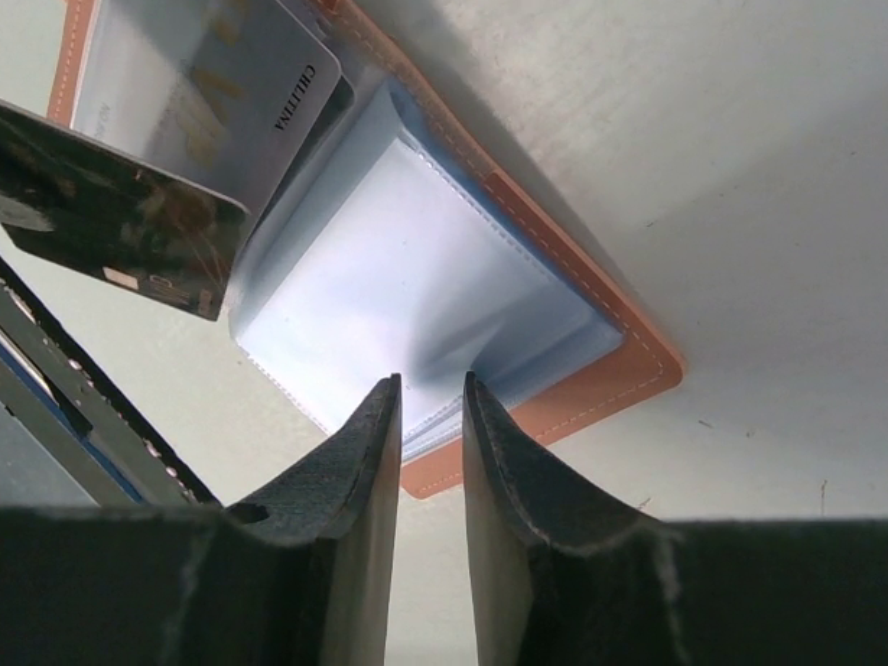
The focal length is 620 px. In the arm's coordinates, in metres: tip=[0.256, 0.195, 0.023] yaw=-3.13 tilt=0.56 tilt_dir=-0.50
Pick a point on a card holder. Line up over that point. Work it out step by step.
Card holder: pixel (497, 304)
Going straight down, the gripper lands at: (437, 381)
Error right in the picture ≈ 0.014 m
Error up in the picture ≈ 0.027 m
Picture right, in the arm's axes = (cos(yaw), sin(yaw)) = (cos(-3.13), sin(-3.13)) = (-1.000, -0.012)
Picture up, in the arm's axes = (-sin(yaw), cos(yaw)) = (0.012, -1.000)
Move = error right × picture right + error up × picture up = 0.014 × (-1.000, -0.012) + 0.027 × (0.012, -1.000) = (-0.014, -0.027) m
Target = tip + move = (0.256, 0.195) + (-0.014, -0.027) = (0.242, 0.168) m
Distance to move = √((-0.014)² + (-0.027)²) = 0.030 m
Lined up before the move (within 0.02 m)? 0.030 ≥ 0.02, so no
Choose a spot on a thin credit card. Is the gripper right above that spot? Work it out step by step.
Thin credit card: pixel (149, 233)
Going straight down, the gripper lands at: (437, 381)
Error right in the picture ≈ -0.064 m
Error up in the picture ≈ 0.034 m
Picture right, in the arm's axes = (cos(yaw), sin(yaw)) = (cos(-3.13), sin(-3.13)) = (-1.000, -0.012)
Picture up, in the arm's axes = (-sin(yaw), cos(yaw)) = (0.012, -1.000)
Move = error right × picture right + error up × picture up = -0.064 × (-1.000, -0.012) + 0.034 × (0.012, -1.000) = (0.064, -0.033) m
Target = tip + move = (0.256, 0.195) + (0.064, -0.033) = (0.320, 0.162) m
Distance to move = √(0.064² + (-0.033)²) = 0.072 m
Lined up (within 0.02 m)? 0.072 ≥ 0.02, so no
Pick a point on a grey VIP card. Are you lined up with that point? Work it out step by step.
Grey VIP card: pixel (208, 77)
Going straight down, the gripper lands at: (437, 381)
Error right in the picture ≈ -0.058 m
Error up in the picture ≈ 0.064 m
Picture right, in the arm's axes = (cos(yaw), sin(yaw)) = (cos(-3.13), sin(-3.13)) = (-1.000, -0.012)
Picture up, in the arm's axes = (-sin(yaw), cos(yaw)) = (0.012, -1.000)
Move = error right × picture right + error up × picture up = -0.058 × (-1.000, -0.012) + 0.064 × (0.012, -1.000) = (0.059, -0.063) m
Target = tip + move = (0.256, 0.195) + (0.059, -0.063) = (0.315, 0.132) m
Distance to move = √(0.059² + (-0.063)²) = 0.086 m
Lined up (within 0.02 m)? 0.086 ≥ 0.02, so no
